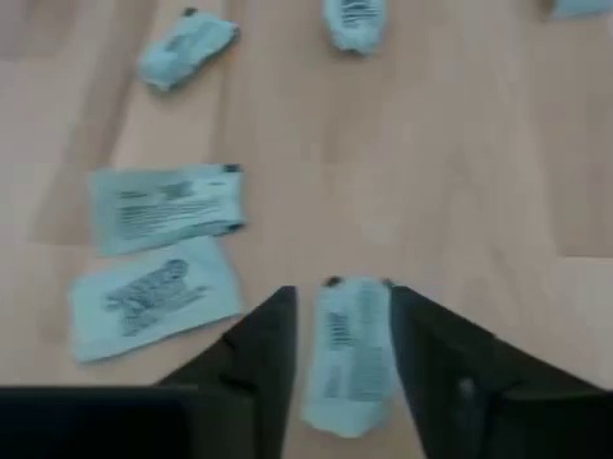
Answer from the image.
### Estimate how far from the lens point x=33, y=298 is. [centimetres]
16.0 cm

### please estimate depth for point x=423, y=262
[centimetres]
15.9 cm

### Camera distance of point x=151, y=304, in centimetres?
15.5 cm

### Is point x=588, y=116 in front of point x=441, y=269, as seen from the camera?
no

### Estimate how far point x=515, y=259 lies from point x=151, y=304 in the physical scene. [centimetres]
13.9 cm

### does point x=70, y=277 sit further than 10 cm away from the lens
yes

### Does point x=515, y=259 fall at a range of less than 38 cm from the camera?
yes

